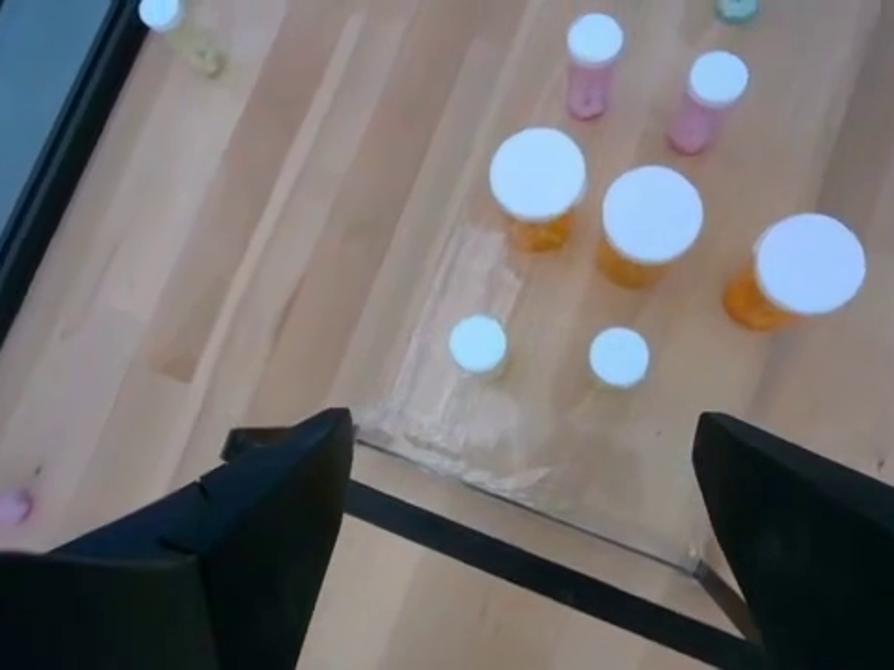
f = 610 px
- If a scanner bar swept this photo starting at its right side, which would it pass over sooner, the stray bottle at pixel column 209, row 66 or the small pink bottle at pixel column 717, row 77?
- the small pink bottle
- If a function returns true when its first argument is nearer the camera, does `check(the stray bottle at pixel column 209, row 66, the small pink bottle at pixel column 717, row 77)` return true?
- no
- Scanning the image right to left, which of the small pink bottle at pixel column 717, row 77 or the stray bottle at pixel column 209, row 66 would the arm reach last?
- the stray bottle
